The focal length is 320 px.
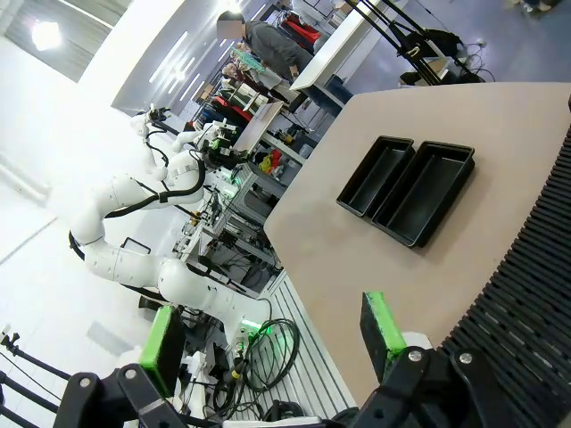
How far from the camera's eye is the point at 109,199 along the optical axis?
881 mm

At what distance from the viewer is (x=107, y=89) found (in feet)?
11.25

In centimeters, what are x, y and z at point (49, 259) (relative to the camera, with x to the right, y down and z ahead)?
(-276.8, 44.3, 304.9)

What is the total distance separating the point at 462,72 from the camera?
5.737ft

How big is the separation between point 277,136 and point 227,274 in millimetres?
1533

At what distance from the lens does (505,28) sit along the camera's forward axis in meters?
1.59

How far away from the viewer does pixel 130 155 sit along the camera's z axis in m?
3.81

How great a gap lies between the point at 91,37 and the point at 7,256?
2865 millimetres

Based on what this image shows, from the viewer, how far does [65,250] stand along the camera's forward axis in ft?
11.05

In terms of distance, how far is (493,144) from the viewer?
442mm

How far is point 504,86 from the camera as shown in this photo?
0.47 metres

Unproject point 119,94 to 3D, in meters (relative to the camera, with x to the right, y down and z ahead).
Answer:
(-2.184, -1.665, 3.602)

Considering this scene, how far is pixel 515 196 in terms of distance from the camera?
1.200ft

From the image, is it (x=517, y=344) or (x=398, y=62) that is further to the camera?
(x=398, y=62)

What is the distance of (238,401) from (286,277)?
459 millimetres

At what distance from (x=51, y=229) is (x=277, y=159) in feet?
10.52

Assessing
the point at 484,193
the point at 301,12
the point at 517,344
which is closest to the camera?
the point at 517,344

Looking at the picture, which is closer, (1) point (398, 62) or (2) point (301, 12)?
(1) point (398, 62)

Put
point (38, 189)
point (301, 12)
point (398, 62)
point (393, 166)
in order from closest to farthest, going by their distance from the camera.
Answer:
point (393, 166)
point (398, 62)
point (38, 189)
point (301, 12)

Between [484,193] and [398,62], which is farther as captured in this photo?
[398,62]

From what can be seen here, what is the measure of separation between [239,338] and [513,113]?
39.12 inches

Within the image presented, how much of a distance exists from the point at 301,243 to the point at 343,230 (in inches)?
6.75

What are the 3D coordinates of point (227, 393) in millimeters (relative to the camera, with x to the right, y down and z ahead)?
(-207, 596, 1003)
